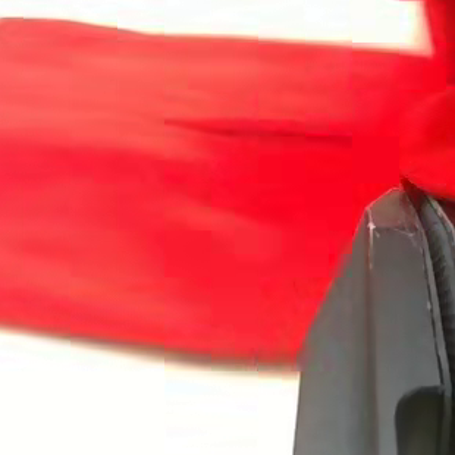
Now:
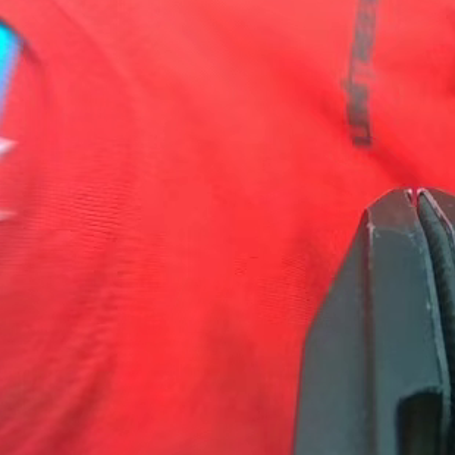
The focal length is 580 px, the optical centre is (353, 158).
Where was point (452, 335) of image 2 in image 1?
on the gripper
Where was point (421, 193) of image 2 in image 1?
moved
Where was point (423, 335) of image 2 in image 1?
on the gripper
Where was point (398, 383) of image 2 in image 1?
on the gripper
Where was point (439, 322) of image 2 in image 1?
on the gripper
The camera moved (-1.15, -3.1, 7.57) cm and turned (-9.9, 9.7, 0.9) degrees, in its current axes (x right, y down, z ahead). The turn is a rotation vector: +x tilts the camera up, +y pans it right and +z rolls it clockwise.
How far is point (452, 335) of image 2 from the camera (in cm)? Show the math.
In image 1: it moves with the camera, so can't triangulate
Depth ≈ 6.3 cm
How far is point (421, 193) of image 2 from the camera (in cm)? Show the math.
In image 1: it moved, so can't triangulate
Depth ≈ 8.9 cm
